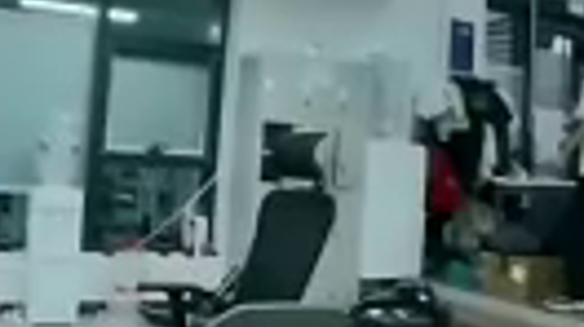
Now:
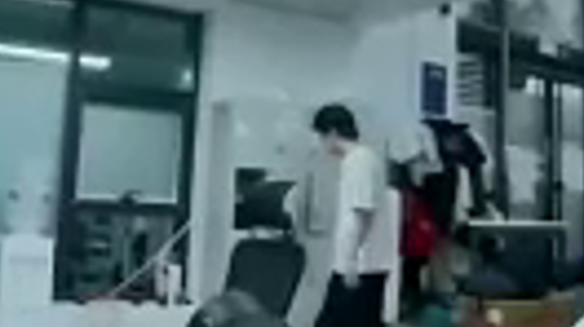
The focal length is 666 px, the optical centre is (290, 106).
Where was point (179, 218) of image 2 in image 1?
[206, 171]
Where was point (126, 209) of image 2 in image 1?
[153, 162]
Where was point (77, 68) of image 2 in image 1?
[105, 22]
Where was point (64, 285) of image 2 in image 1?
[92, 235]
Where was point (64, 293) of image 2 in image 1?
[92, 244]
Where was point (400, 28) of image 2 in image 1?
out of view
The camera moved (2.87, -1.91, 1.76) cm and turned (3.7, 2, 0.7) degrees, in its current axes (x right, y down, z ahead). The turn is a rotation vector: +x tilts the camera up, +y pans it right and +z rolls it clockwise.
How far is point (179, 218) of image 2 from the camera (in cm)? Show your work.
Same point in image 1: (206, 171)
Lens distortion: small
Corrected for the turn = (206, 171) rotated by (-3.7, -2, -0.7) degrees = (183, 216)
Disparity in x = 183 - 179 = 4 px, too small to triangulate
Depth ~ 488.8 cm
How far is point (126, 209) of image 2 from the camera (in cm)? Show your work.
Same point in image 1: (153, 162)
Lens distortion: small
Corrected for the turn = (153, 162) rotated by (-3.7, -2, -0.7) degrees = (128, 208)
Disparity in x = 128 - 126 = 2 px, too small to triangulate
Depth ~ 468.9 cm
